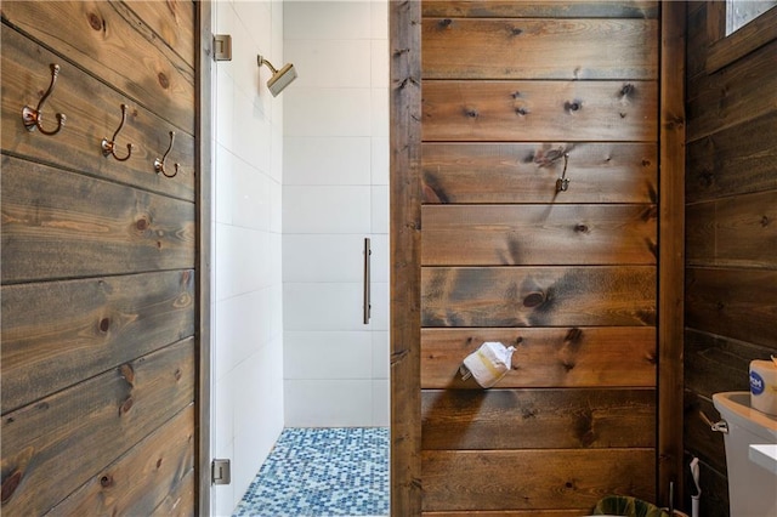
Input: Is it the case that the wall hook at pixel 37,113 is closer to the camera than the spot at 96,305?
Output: yes
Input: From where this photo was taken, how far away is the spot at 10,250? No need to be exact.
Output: ~114 centimetres
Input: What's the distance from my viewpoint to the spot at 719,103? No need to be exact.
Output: ~173 centimetres
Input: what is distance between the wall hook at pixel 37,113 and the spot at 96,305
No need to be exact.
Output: ~39 centimetres
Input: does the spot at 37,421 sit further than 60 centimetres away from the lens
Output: yes
